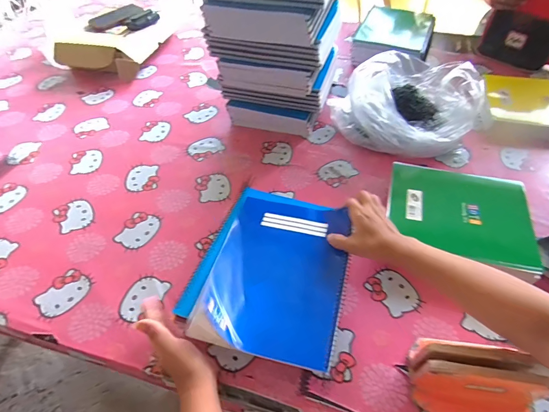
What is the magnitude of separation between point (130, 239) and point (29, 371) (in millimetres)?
1171

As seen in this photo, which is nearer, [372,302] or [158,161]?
[372,302]

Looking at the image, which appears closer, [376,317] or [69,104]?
[376,317]

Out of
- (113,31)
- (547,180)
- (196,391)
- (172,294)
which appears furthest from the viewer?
(113,31)

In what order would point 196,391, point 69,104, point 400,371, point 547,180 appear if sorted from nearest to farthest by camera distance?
point 196,391
point 400,371
point 547,180
point 69,104

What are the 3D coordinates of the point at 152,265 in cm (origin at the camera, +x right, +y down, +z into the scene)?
(-21.6, 10.8, 60.3)

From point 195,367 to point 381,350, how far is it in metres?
0.268

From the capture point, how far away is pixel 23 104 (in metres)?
0.967

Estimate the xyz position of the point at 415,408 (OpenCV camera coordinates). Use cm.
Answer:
(19.5, 27.8, 41.3)

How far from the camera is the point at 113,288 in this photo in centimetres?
58.4

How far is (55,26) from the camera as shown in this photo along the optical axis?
108.1 cm

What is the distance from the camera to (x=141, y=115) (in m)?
0.895

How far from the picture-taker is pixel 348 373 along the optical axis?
452mm

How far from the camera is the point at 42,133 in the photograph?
87.6 cm

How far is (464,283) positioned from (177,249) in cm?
48.4

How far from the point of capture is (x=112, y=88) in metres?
0.982

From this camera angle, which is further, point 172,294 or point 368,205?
point 172,294

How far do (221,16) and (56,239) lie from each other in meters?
0.533

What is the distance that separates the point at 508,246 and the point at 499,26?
74.7 cm

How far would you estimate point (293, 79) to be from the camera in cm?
67.9

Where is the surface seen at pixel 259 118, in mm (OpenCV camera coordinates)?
(-33, -219, 798)

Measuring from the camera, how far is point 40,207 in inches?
28.49

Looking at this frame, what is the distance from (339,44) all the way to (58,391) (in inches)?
66.73
